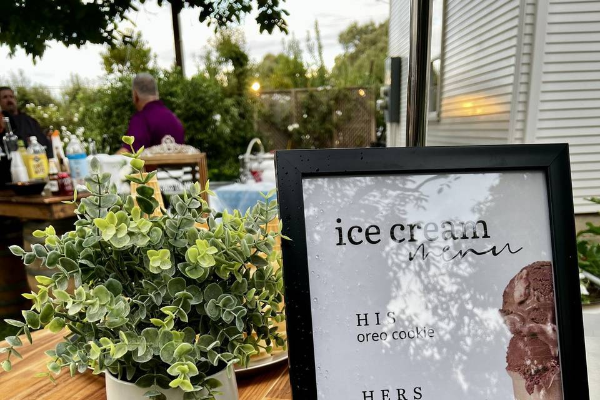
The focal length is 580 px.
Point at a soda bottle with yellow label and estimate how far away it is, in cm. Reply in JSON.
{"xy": [37, 160], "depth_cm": 375.6}
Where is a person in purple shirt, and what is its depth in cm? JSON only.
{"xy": [151, 115], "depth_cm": 469.8}
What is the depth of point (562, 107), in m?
5.139
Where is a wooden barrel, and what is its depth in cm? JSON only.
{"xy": [33, 240], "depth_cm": 370.5}
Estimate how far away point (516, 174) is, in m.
1.453
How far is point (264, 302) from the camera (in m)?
1.450
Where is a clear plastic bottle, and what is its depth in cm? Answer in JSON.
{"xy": [77, 160], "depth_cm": 369.2}
